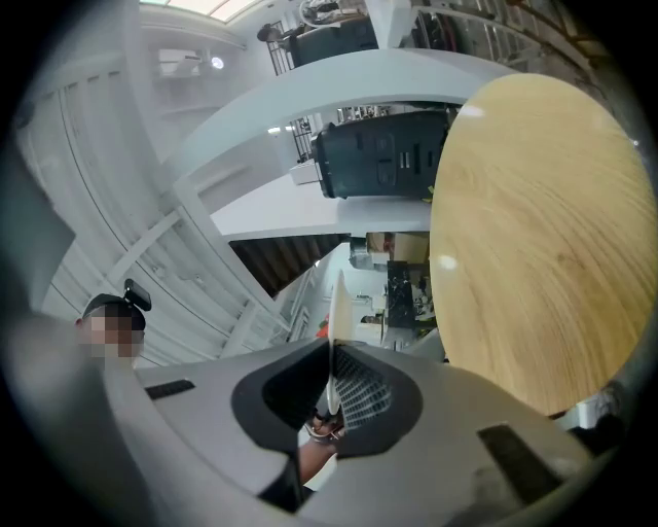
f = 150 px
in the picture how much farther away the surface at column 319, row 274 is than the surface at column 275, row 284 Answer: About 5.7 ft.
How far is the surface at column 351, row 253 located from the surface at column 275, row 284? Answer: About 4.6 ft.
Can you tell how far the surface at column 463, row 307 is from the camera? Answer: About 0.9 ft.
does the surface at column 351, row 253 sit closer to the lens than the surface at column 450, row 329 does Answer: No.
What's the length of the vector from the surface at column 319, row 274 to the surface at column 196, row 242? Answer: About 10.5 ft.
I want the one farther from the camera, the surface at column 206, row 172 or the surface at column 196, row 242. Answer: The surface at column 206, row 172.
What is the true 3D distance from the surface at column 206, row 172 to the surface at column 450, row 329? Answer: About 16.9 ft.
